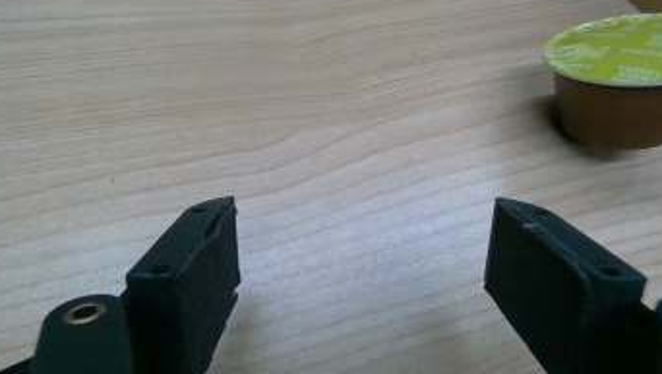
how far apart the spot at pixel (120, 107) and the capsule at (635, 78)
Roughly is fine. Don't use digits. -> Seventeen centimetres
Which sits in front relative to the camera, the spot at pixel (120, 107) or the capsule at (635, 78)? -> The capsule at (635, 78)
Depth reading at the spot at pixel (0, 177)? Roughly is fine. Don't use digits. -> Thirteen centimetres
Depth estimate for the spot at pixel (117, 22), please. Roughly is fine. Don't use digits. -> Eighteen centimetres
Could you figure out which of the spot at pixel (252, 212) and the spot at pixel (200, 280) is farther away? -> The spot at pixel (252, 212)
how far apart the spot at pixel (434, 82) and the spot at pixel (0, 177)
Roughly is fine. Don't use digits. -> Sixteen centimetres
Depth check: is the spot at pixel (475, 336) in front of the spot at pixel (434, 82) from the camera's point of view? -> Yes
